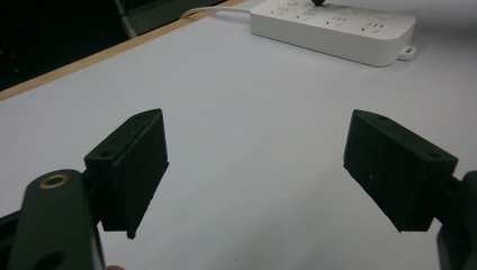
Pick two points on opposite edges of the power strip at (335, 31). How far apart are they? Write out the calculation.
Actual span ≈ 19.8 cm
Endpoints: (251, 19), (408, 43)
Span in pixels = √((408 - 251)² + (43 - 19)²) = 159 px
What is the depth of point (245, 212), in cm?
17.2
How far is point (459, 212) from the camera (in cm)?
6.5
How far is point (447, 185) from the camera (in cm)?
7.1
